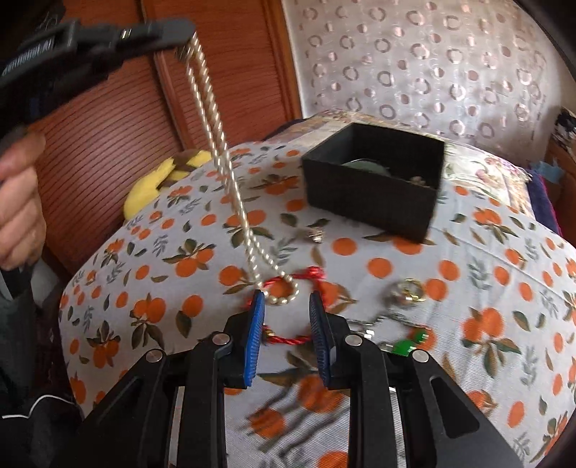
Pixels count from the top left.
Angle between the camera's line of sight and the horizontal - 43°
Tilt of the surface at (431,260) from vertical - 90°
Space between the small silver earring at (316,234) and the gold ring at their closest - 76 millimetres
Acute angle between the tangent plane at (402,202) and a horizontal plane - 89°
